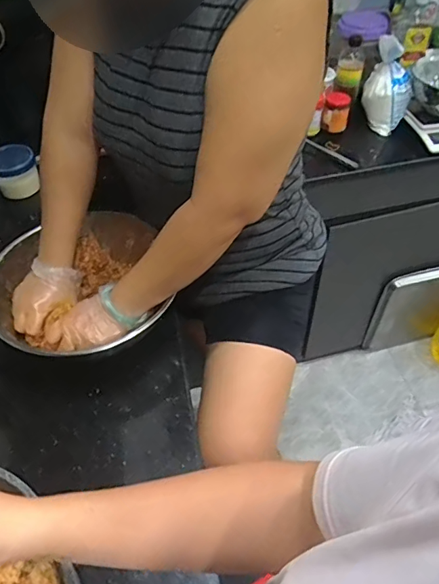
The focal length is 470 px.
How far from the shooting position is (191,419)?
69.5 centimetres

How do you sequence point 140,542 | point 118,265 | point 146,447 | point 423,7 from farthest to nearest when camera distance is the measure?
point 423,7, point 118,265, point 146,447, point 140,542

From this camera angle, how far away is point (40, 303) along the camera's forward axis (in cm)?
73.2

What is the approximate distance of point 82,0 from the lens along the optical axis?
59.2cm

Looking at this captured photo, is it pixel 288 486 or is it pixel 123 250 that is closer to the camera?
pixel 288 486

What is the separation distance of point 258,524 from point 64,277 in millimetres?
524

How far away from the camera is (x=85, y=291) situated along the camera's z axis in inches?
31.25

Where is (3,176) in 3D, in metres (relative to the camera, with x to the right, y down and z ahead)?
(-0.462, -0.246, 1.011)

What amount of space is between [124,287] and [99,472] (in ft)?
0.847

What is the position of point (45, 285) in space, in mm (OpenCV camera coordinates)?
(-275, -10, 743)

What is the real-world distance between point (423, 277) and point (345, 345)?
393mm

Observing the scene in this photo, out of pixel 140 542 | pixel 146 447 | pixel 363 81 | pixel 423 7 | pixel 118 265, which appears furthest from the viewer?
pixel 423 7

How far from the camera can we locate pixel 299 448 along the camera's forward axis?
59.60 inches

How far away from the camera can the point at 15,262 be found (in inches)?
31.56

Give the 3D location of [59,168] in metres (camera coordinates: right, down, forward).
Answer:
(-0.253, -0.194, 0.747)

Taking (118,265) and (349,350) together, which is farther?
(349,350)

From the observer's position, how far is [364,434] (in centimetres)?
151.0

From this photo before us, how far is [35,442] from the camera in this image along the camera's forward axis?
0.681 metres

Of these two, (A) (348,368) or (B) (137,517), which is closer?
(B) (137,517)

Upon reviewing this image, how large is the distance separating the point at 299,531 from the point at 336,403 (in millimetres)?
1277

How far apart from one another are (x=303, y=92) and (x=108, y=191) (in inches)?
19.64

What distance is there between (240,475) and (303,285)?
47.5cm

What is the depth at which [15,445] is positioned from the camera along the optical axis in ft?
2.232
